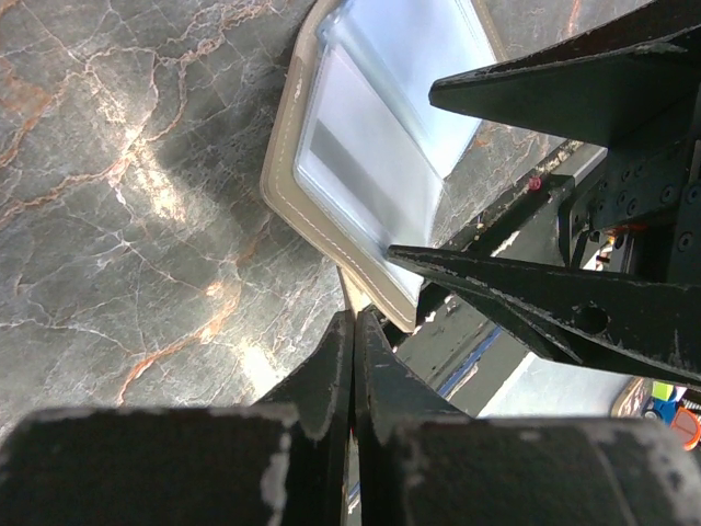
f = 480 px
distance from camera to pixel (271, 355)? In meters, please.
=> 0.201 m
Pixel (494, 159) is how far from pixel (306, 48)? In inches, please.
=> 5.8 in
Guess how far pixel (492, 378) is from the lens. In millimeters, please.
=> 336 mm
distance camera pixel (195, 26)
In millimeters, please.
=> 146 mm
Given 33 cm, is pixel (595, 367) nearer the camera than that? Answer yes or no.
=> yes
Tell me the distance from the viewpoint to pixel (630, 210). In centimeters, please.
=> 16.6 cm
